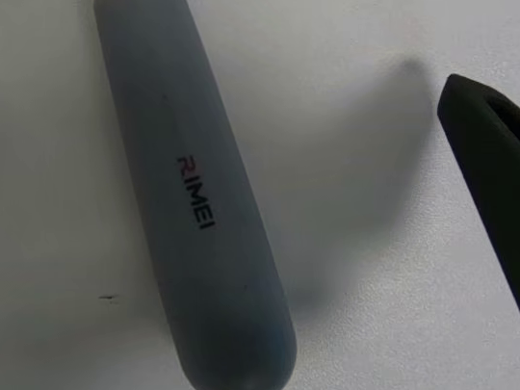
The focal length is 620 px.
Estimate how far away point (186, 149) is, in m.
0.114
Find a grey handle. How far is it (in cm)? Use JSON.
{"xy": [223, 299], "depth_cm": 11.3}
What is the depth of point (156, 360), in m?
0.134
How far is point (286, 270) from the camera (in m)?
0.133
